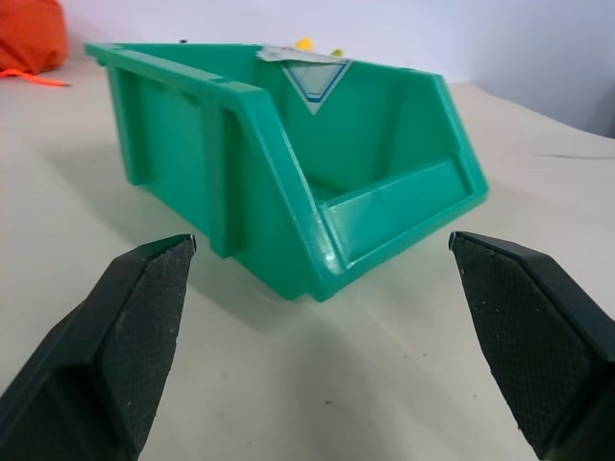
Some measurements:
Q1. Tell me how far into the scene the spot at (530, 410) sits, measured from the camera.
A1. ~0.069 m

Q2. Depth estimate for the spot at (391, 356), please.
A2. ~0.141 m

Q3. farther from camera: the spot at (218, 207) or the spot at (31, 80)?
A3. the spot at (31, 80)

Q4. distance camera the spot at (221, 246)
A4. ~0.171 m

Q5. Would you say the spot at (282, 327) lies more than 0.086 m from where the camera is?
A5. yes

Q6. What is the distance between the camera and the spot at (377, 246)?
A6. ~0.149 m

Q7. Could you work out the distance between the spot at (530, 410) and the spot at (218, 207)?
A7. ~0.129 m

